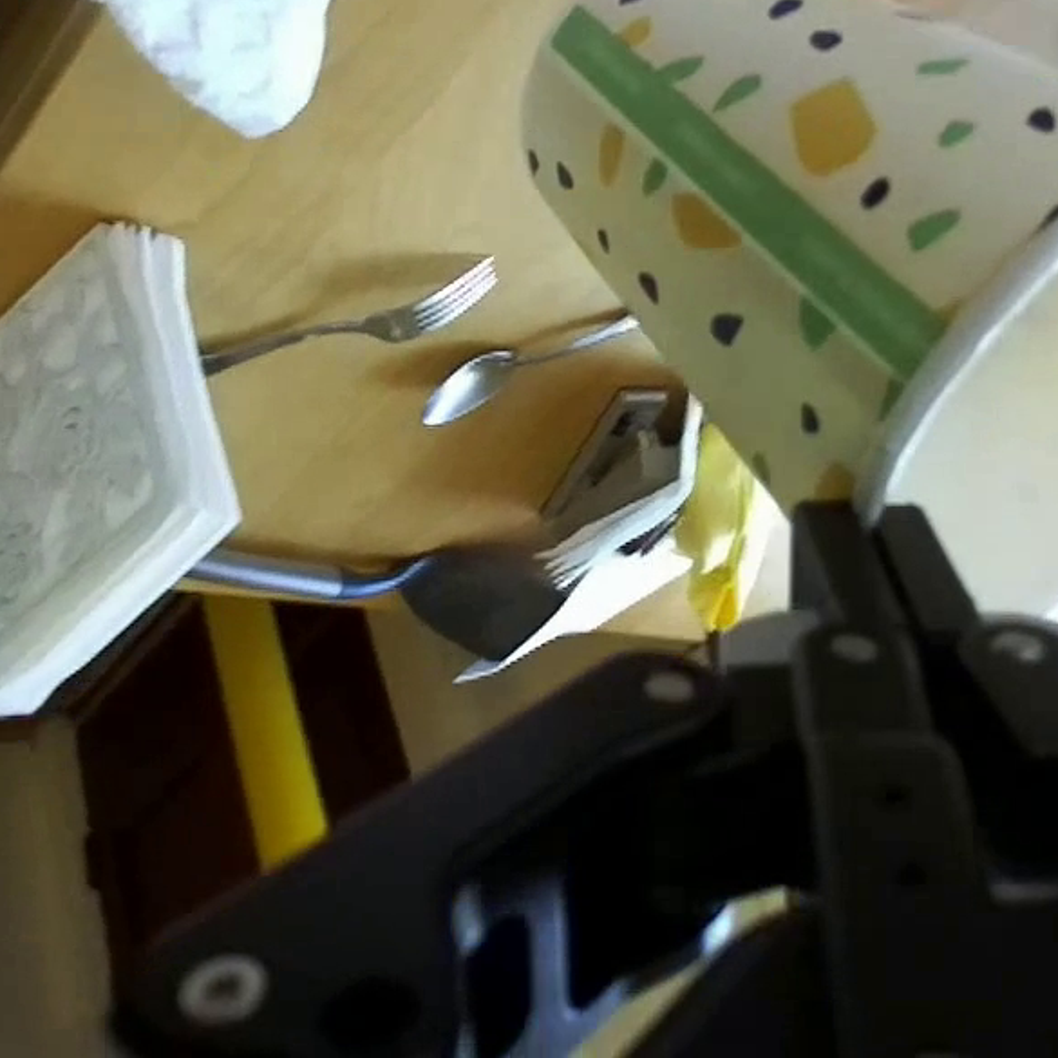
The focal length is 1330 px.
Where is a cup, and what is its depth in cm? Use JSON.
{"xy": [959, 273], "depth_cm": 15.4}
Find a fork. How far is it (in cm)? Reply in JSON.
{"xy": [404, 322], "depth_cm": 73.3}
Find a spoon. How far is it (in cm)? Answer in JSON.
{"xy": [469, 386], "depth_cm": 79.1}
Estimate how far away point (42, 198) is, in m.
0.582
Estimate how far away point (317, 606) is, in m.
1.923
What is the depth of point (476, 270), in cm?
73.1
